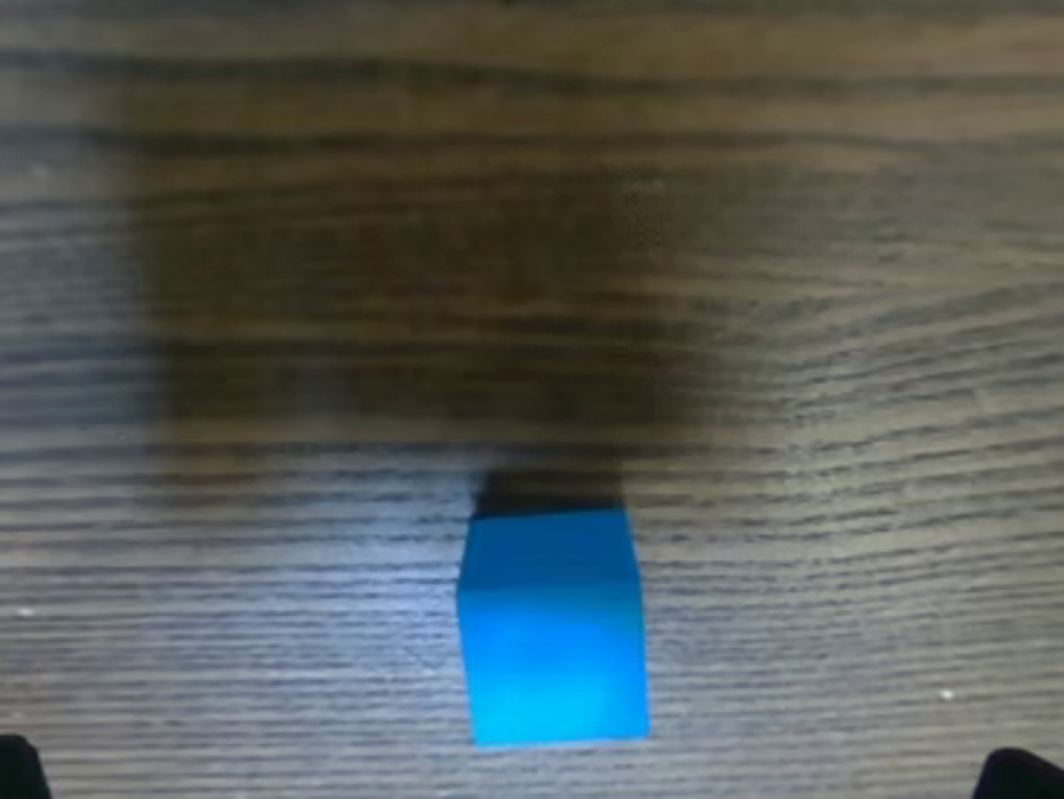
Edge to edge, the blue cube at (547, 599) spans 2.5 cm.
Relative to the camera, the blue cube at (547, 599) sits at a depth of 13.1 cm.
